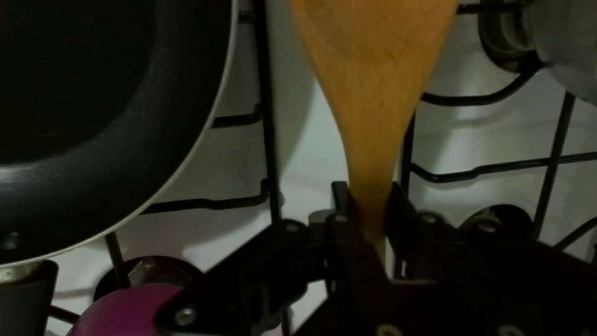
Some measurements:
What distance is the wooden spoon at x=376, y=98 from the camera at?
14.5cm
delta depth the spot at pixel x=524, y=86 vs the spot at pixel x=79, y=201?
8.6cm
camera to the spot at pixel x=318, y=295 distance pls
31.2cm
Next: the spot at pixel x=56, y=72 or the spot at pixel x=273, y=147, which is closer to the camera?
the spot at pixel x=56, y=72
Which one is farther, camera-wise: the spot at pixel x=450, y=87 or the spot at pixel x=41, y=291?
the spot at pixel x=450, y=87
Estimate the true distance between the spot at pixel x=56, y=72 and the spot at pixel x=450, y=87.
25.8cm
How far are the wooden spoon at x=376, y=98 and the spot at pixel x=318, y=295 from each other?
22.2cm
